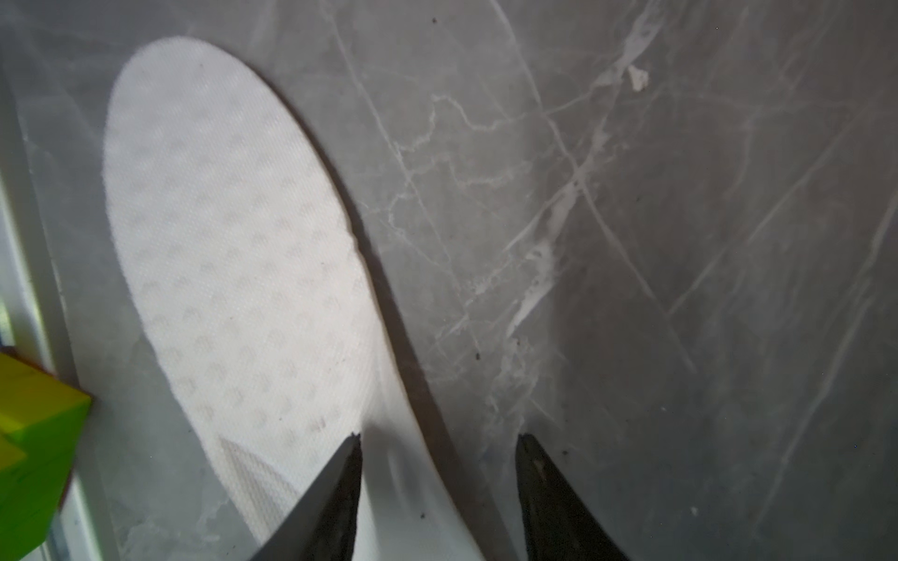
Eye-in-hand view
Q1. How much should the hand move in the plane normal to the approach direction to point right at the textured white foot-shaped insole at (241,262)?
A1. 2.5 inches to the left, 1.9 inches up.

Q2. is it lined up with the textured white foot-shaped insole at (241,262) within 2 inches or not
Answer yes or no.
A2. No.

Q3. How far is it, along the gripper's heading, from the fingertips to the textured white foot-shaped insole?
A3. 1.1 inches.

